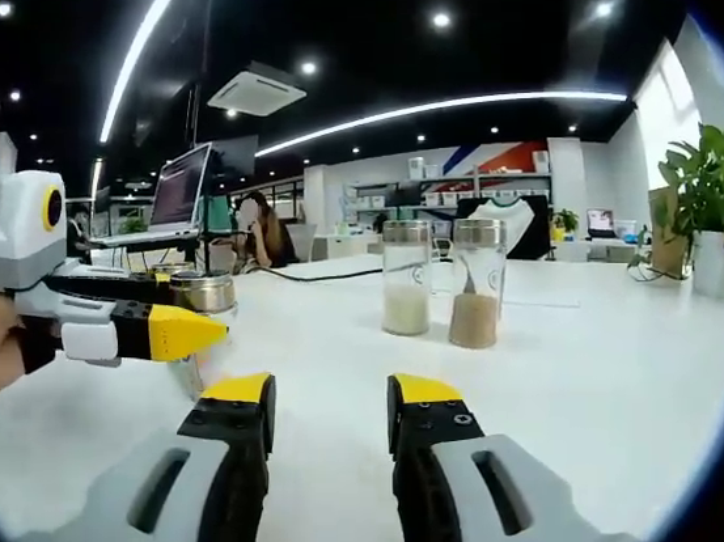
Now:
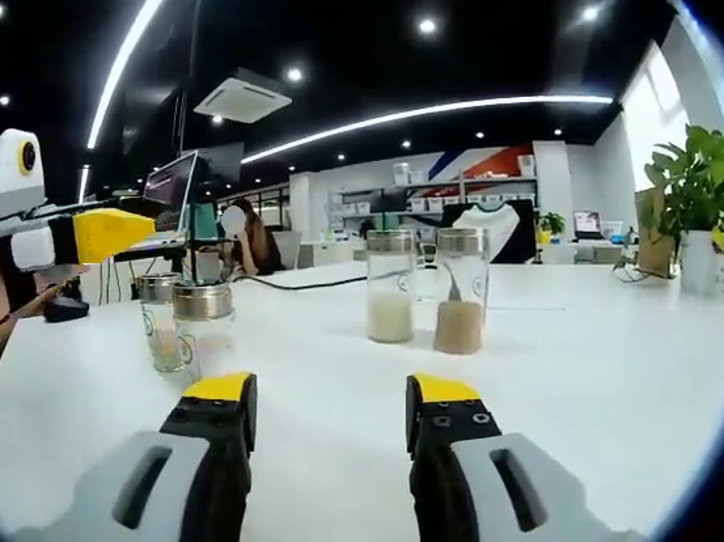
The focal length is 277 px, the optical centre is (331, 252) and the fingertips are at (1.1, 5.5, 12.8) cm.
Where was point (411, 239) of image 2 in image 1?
[427, 230]
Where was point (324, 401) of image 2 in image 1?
[338, 393]
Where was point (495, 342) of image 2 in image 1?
[509, 337]
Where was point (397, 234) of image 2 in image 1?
[413, 225]
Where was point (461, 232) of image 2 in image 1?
[478, 223]
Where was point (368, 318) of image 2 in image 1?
[384, 311]
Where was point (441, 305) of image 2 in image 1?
[457, 298]
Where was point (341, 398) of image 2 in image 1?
[355, 391]
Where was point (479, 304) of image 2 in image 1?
[495, 298]
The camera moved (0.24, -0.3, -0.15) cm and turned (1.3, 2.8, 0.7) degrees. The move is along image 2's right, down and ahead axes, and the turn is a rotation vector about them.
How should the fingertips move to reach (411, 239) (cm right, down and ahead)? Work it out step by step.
Match in image 1: (427, 230)
Lens distortion: small
Without the rotation = (427, 230) rotated by (-1.3, -2.8, -0.7) degrees = (412, 236)
Parallax in y = 236 - 239 = -3 px, too small to triangulate
Depth ~ 28.8 cm
Right of the camera ~ 8.6 cm
Down from the camera ~ -1.4 cm
From the fingertips = (right, down, depth) - fingertips = (8.6, -1.4, 28.8) - (1.1, 5.5, 12.8) = (7.5, -6.9, 16.0) cm
Would the fingertips close on that exact spot? no
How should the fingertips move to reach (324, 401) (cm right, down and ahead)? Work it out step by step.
Match in image 1: (338, 393)
Lens distortion: too large to triangulate
Depth ~ 18.3 cm
Right of the camera ~ -0.5 cm
Down from the camera ~ 10.9 cm
From the fingertips = (right, down, depth) - fingertips = (-0.5, 10.9, 18.3) - (1.1, 5.5, 12.8) = (-1.6, 5.4, 5.5) cm
Would the fingertips close on that exact spot? no
